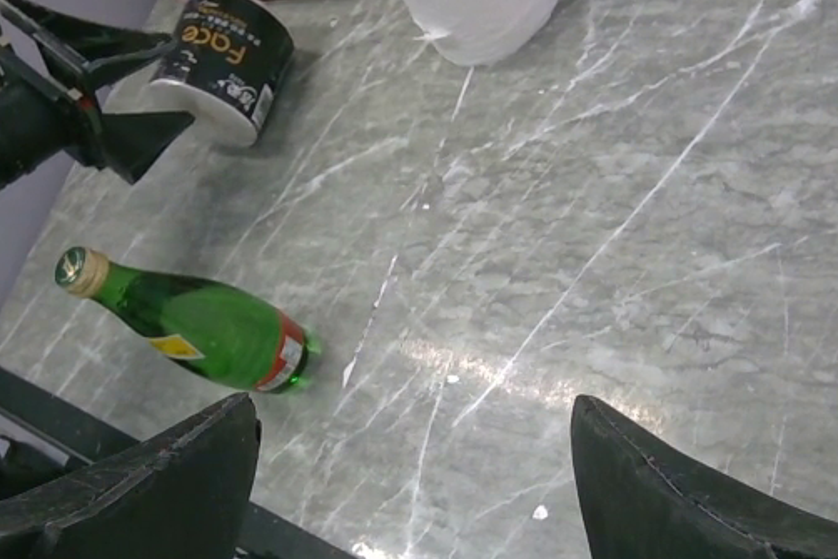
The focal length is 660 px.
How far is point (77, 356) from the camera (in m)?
0.652
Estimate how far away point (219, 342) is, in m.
0.434
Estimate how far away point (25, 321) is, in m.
0.717
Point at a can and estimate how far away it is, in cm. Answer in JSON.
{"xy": [224, 67], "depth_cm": 56.0}
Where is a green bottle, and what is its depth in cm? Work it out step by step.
Location: (209, 326)
Opposite edges: (57, 267), (304, 366)
Size in the image = √((304 − 57)² + (366 − 267)²) = 266 px
True size ≈ 18.3 cm
Distance = focal length × true size ÷ size in the image = 660 × 18.3 ÷ 266 = 45.4 cm
